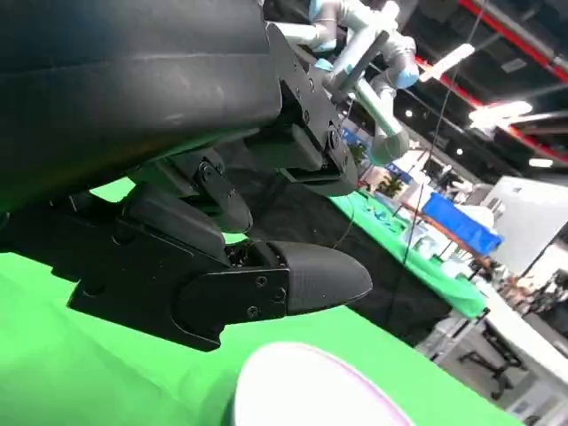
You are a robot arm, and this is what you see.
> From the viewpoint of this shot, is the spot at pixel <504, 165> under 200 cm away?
No.
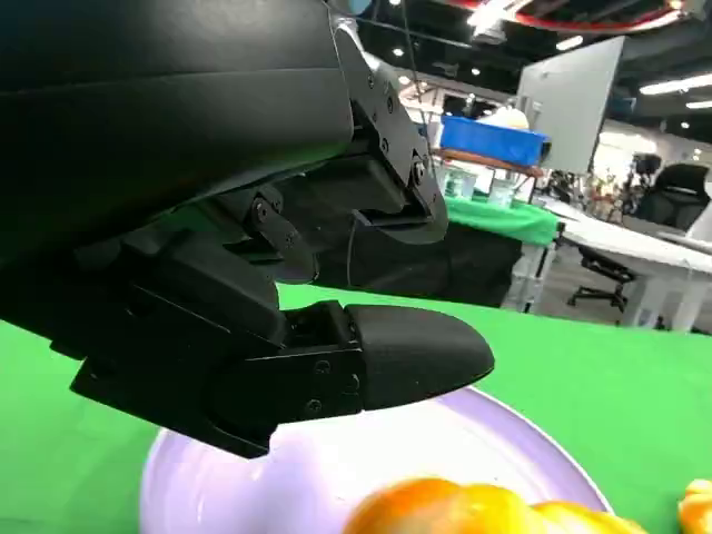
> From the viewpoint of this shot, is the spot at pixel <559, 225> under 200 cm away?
Yes.
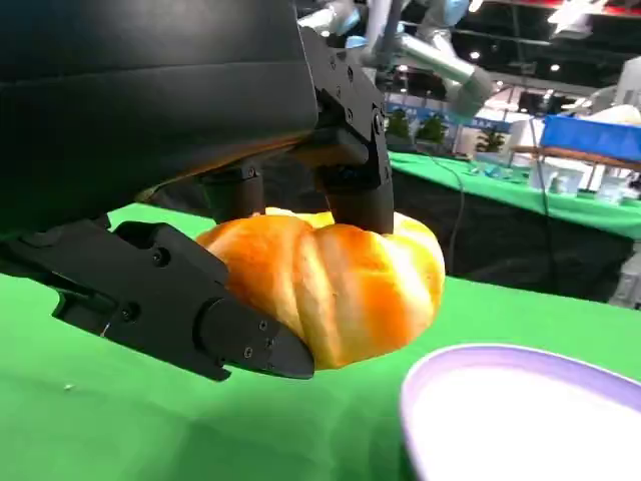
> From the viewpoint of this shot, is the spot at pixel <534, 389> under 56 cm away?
Yes.
